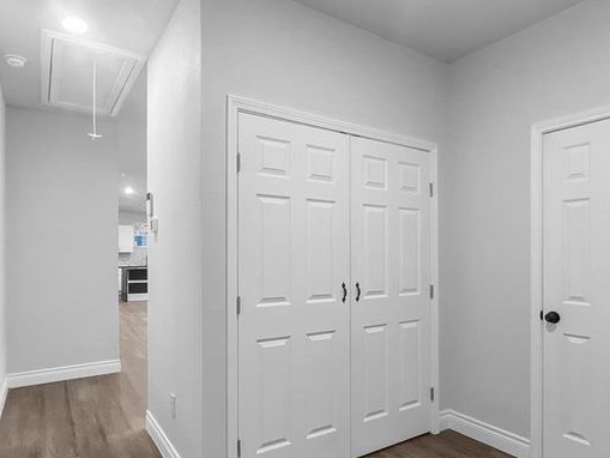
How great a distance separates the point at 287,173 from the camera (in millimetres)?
2420

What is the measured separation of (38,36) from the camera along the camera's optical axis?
9.42 feet

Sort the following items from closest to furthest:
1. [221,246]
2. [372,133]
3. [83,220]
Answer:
[221,246] → [372,133] → [83,220]

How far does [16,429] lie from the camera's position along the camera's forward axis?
9.83 ft

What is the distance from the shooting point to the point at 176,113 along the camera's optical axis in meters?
2.55

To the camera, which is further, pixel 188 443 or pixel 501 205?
pixel 501 205

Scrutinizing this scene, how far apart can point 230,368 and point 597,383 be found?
2108 millimetres

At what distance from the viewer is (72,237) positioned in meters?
4.30

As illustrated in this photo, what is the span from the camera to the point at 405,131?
9.91 feet

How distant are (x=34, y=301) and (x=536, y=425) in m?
4.47

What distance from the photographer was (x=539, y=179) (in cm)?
270

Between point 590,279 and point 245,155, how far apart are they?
2.13 m

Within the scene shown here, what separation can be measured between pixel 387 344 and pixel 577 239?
133cm

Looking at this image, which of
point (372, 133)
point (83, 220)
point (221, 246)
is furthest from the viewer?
point (83, 220)

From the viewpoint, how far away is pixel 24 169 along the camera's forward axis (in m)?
4.11

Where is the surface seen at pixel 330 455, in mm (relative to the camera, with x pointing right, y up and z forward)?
(155, -1402, 2482)

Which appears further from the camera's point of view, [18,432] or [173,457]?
[18,432]

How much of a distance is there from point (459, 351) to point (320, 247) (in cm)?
146

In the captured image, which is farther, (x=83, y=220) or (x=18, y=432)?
(x=83, y=220)

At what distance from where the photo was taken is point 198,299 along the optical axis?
216 cm

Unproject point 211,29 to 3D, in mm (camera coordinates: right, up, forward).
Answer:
(-491, 1038, 2232)

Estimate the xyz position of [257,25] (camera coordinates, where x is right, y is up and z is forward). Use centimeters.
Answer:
(-27, 113, 239)

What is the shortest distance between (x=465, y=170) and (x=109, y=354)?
13.1 feet
